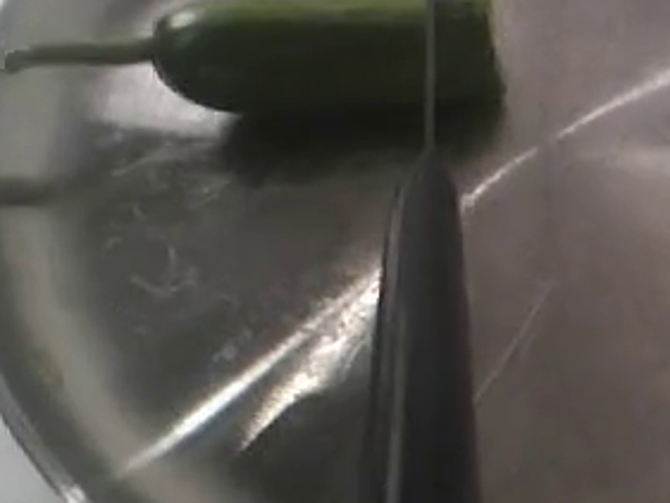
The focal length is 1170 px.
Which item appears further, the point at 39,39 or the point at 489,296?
the point at 39,39

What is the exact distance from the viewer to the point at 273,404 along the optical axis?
246 mm

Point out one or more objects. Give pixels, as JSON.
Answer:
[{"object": "knife", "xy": [418, 349]}]

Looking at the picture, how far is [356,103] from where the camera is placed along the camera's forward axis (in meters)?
0.279

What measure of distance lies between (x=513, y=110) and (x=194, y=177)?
0.254 feet

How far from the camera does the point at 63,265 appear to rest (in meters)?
0.264

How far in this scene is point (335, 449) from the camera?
0.785 ft

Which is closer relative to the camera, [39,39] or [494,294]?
[494,294]

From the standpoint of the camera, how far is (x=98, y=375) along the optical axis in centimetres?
24.9

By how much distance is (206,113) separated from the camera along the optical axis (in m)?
0.292

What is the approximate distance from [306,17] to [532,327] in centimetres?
8.4

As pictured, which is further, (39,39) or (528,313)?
(39,39)

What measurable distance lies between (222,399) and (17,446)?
0.142ft

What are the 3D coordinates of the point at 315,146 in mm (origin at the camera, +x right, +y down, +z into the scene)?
(-4, -25, 282)

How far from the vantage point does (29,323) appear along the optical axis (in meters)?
0.254

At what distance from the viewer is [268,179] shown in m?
0.278

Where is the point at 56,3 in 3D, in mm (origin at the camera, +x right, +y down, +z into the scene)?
(-69, -62, 306)

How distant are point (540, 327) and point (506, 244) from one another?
2.2cm
